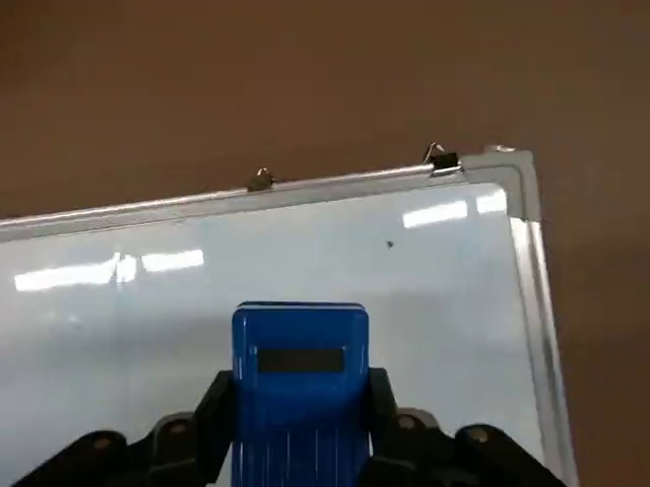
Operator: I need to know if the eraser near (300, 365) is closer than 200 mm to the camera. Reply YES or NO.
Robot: YES
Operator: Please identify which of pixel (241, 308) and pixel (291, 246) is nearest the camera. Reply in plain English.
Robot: Should be pixel (241, 308).
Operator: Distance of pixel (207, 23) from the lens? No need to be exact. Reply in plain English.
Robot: 281 mm, roughly.
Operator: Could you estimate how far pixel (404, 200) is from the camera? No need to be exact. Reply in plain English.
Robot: 254 mm or so.
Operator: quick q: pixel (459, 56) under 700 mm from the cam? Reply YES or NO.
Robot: YES
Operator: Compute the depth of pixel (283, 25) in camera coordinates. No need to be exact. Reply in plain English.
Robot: That's 276 mm.
